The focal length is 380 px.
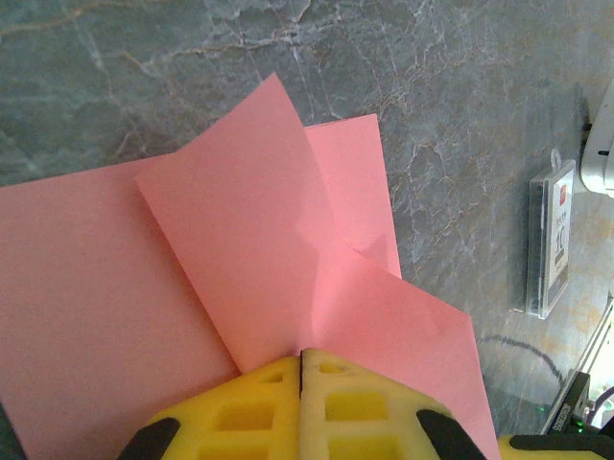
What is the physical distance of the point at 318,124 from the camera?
3.61 inches

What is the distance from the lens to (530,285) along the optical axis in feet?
0.76

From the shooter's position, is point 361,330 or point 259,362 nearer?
point 259,362

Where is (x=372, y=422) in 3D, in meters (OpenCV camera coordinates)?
(0.011, 0.031, 0.060)

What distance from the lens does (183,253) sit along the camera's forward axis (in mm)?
68

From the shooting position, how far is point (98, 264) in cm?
6.1

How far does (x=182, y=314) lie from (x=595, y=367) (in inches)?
24.42

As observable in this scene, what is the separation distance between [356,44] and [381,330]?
79mm

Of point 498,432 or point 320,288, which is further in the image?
point 498,432

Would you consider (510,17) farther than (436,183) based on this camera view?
Yes

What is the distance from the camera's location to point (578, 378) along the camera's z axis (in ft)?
1.35

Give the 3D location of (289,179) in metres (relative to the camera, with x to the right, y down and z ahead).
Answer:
(-0.003, -0.011, 0.084)

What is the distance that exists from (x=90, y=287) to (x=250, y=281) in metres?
0.03

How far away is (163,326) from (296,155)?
45 millimetres

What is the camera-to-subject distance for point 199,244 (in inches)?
2.74

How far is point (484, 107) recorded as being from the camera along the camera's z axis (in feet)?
0.52

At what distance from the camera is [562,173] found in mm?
221

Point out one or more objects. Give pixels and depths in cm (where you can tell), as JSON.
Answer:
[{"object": "paper", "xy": [240, 240], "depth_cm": 7.6}, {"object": "clear case", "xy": [552, 240]}]
